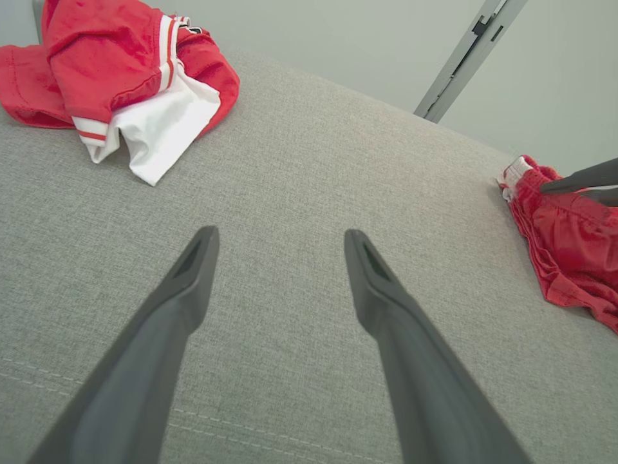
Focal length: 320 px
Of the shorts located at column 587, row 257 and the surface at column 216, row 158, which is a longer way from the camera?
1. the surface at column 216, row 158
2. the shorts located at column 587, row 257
2. the shorts located at column 587, row 257

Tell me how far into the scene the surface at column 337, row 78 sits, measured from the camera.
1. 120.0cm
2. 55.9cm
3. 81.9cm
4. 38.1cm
3. 81.9cm

